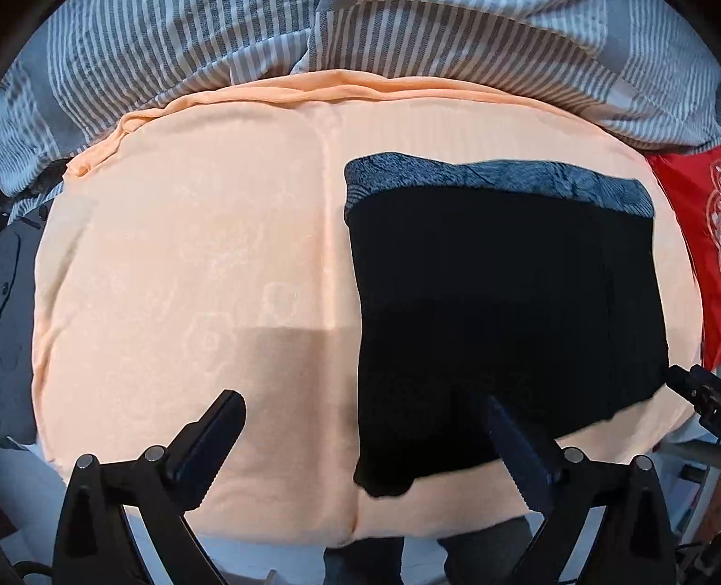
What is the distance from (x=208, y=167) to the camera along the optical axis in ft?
0.776

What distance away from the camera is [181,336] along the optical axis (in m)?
0.196

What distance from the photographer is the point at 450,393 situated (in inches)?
5.19

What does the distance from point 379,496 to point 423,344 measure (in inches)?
3.83

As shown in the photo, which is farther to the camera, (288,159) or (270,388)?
(288,159)

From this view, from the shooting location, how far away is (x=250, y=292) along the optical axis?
214 mm

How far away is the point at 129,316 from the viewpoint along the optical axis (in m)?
0.194

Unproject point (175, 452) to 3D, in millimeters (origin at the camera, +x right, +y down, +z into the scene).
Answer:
(-56, 47, 63)

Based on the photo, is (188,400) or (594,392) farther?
(188,400)

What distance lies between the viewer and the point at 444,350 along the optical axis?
135 mm

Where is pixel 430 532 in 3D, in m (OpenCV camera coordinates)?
(0.066, 0.224, 0.195)

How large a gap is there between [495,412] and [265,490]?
195 mm

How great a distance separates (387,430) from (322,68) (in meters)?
0.337

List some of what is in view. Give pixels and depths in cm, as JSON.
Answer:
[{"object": "bed", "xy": [197, 271], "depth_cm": 21.0}]

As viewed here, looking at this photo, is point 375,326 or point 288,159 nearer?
point 375,326

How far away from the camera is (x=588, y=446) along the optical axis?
18.6cm

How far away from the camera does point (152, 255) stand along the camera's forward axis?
209 mm

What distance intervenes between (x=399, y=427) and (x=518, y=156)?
291 millimetres
